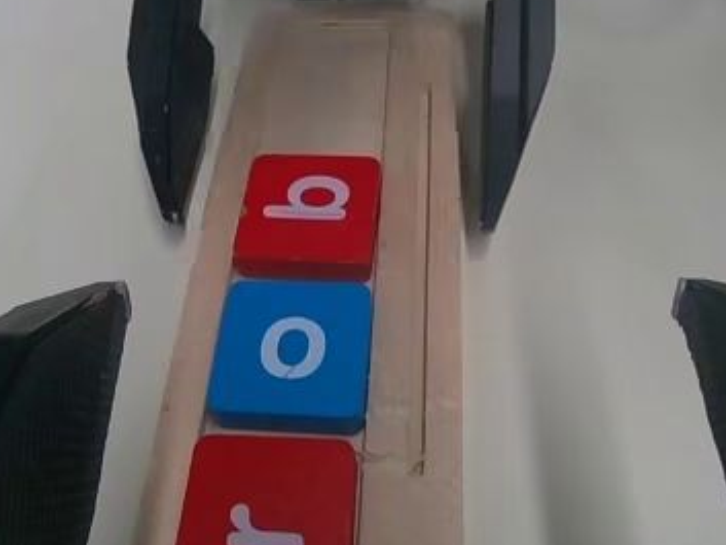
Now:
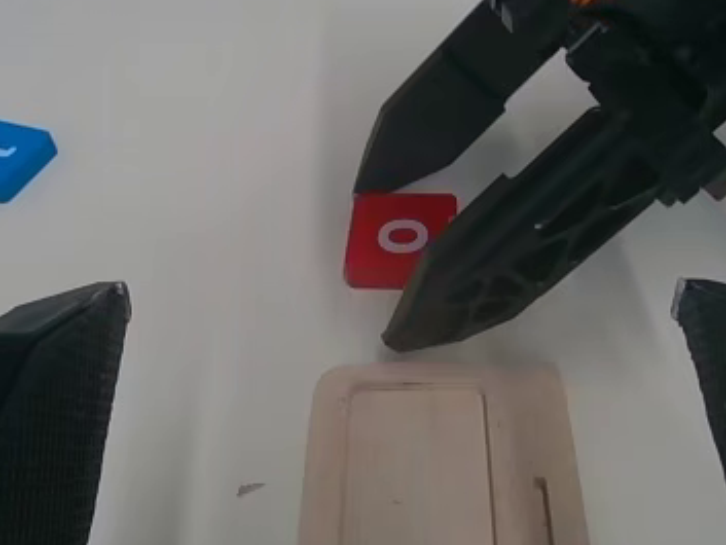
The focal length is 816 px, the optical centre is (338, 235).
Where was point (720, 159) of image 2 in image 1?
moved
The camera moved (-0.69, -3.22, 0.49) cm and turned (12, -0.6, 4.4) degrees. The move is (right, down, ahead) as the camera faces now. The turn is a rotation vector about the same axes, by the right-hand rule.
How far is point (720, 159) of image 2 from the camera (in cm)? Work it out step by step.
Match in image 1: it moved, so can't triangulate
Estimated depth: about 17.1 cm
